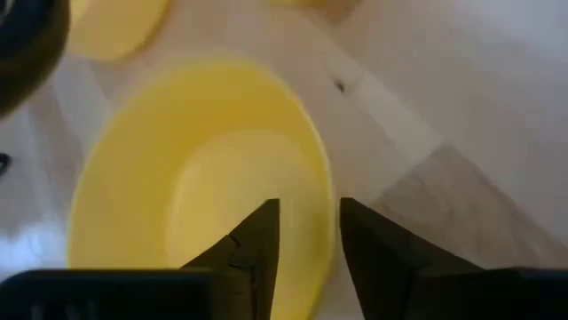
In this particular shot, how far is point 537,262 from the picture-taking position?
0.301 ft

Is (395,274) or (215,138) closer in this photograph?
(395,274)

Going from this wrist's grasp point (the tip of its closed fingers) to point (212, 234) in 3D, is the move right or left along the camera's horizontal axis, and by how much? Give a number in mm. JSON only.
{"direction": "left", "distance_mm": 46}

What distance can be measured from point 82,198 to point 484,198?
6.47 inches

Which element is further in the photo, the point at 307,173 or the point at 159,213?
the point at 159,213

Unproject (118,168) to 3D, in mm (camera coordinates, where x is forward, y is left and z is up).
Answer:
(138, 81, -3)

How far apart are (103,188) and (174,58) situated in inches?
3.83

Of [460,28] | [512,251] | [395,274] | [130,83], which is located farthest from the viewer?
[130,83]

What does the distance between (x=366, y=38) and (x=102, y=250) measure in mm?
154

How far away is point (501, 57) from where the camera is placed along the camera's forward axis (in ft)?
0.35

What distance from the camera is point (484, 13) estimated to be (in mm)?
113

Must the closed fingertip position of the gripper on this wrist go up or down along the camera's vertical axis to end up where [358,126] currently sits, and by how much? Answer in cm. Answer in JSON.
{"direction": "up", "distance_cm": 3.5}

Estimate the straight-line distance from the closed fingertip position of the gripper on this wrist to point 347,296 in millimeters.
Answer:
37

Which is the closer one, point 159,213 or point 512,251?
point 512,251

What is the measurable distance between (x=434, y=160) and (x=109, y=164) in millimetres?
144

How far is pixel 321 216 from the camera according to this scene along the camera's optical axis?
0.392 feet

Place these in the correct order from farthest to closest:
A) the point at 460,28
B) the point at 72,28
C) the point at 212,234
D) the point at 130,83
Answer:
the point at 130,83 → the point at 72,28 → the point at 212,234 → the point at 460,28

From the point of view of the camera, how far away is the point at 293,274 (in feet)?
0.40

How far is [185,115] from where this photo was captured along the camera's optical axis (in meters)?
0.14

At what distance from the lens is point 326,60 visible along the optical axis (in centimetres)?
13.9

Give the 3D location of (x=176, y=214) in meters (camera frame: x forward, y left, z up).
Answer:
(0.152, 0.058, -0.028)

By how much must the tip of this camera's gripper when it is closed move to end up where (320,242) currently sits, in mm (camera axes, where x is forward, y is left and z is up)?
(9, -4, -14)

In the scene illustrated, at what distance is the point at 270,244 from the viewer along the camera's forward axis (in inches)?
3.11

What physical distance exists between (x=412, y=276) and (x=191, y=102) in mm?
118

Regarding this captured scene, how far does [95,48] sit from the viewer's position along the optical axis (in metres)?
0.19

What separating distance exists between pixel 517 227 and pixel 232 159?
0.385 ft

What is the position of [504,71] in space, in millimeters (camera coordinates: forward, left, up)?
(106, -82, 34)
